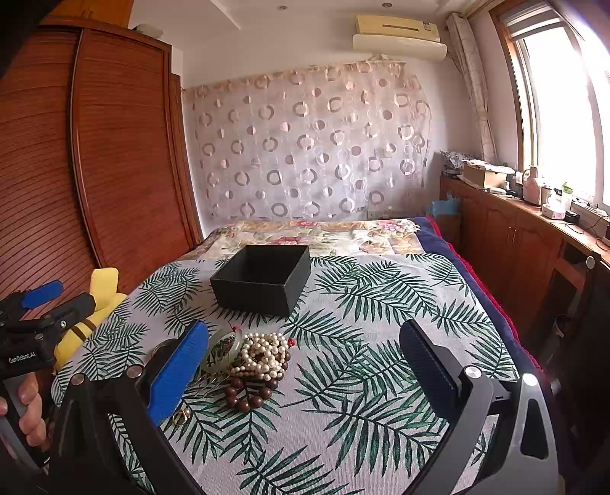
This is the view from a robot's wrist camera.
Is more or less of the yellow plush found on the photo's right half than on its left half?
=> less
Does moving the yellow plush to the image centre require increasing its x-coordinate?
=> yes
